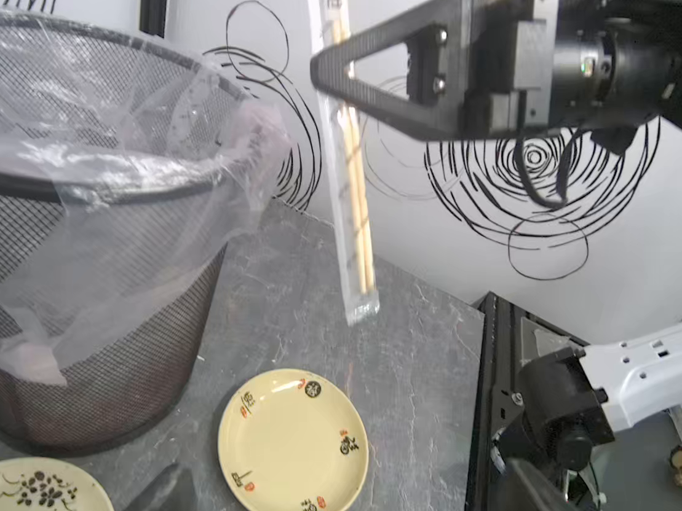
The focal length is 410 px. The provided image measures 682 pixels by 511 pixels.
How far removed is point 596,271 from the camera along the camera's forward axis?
2.184 ft

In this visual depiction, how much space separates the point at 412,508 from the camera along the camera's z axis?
419mm

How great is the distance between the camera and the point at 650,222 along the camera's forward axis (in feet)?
1.990

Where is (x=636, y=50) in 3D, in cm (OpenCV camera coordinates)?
(15.6, -10.2, 21.4)

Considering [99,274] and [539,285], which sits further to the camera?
[539,285]

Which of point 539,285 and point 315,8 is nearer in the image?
point 315,8

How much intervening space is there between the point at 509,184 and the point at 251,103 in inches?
18.54

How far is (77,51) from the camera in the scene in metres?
0.341

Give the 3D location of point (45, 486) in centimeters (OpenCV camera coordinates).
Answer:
(-23.2, 16.9, 33.0)

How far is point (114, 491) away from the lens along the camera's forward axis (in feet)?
1.146

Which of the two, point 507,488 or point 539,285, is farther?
point 539,285

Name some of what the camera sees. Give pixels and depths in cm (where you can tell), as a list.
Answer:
- mesh bin (72,386)
- bare cream plate (294,447): 42.1 cm

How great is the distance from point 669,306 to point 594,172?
0.247 meters

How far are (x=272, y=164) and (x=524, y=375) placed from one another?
33.6cm

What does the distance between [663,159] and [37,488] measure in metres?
0.782

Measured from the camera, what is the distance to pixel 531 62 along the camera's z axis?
0.593ft

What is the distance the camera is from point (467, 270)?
74.2 centimetres

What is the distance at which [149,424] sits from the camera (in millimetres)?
384
